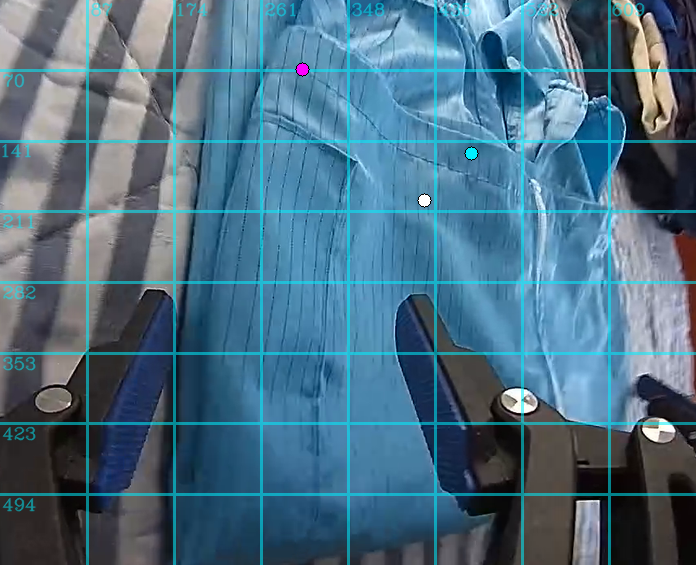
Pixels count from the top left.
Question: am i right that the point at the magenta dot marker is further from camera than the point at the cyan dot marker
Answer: nope

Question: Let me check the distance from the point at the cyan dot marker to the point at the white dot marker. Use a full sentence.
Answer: The Euclidean distance from the point at the cyan dot marker to the point at the white dot marker measures 3.8 centimetres.

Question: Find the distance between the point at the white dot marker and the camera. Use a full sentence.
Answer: In this image, the depth of the point at the white dot marker is roughly 19.7 centimetres.

